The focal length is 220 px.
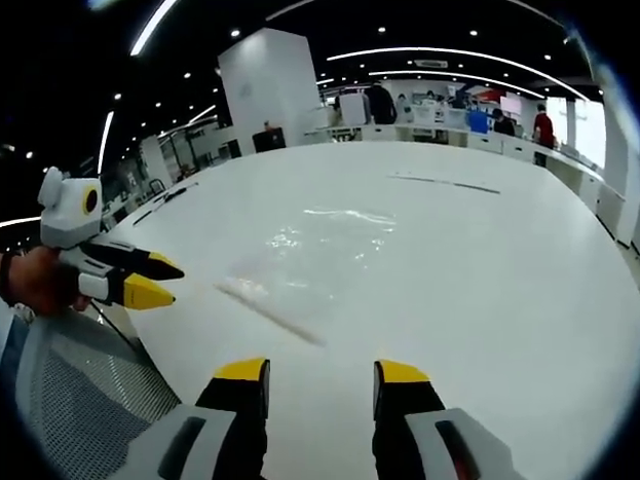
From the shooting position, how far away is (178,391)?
0.457ft

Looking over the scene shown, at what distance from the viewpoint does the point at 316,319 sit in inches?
7.94

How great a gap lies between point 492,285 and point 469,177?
40.6 centimetres

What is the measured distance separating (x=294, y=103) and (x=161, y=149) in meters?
4.26

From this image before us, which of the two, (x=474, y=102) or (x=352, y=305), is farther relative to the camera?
(x=474, y=102)

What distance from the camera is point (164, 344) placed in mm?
190

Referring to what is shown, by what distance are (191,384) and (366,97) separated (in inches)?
110.75

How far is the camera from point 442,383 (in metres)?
0.12

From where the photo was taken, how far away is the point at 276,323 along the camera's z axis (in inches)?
8.06

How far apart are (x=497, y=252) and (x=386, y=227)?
0.570 ft

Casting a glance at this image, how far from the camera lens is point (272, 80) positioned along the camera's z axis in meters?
2.08

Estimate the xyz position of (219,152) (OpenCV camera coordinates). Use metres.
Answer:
(-2.663, -2.353, 4.978)

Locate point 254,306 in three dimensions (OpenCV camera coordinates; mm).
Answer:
(-74, 75, 228)

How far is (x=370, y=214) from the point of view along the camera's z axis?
0.36 metres

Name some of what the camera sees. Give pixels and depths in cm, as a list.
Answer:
- bag [309, 255]: 29.3 cm

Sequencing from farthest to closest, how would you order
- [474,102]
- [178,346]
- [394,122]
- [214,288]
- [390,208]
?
[474,102] → [394,122] → [390,208] → [214,288] → [178,346]

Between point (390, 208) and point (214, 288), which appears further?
point (390, 208)

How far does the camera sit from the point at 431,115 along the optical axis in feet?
6.07
